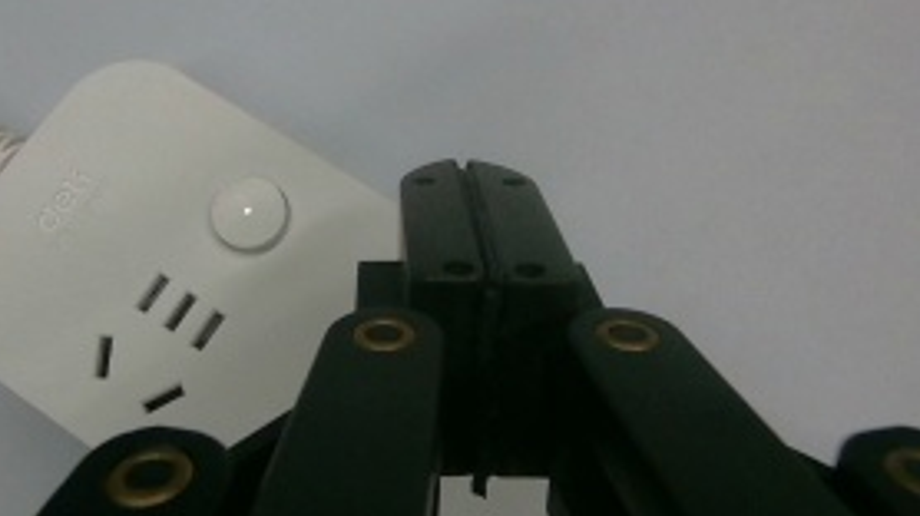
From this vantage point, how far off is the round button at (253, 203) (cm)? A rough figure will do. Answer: Approx. 14 cm.
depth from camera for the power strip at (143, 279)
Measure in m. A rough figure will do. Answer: Approx. 0.13 m.
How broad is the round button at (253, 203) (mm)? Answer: Approx. 14 mm.
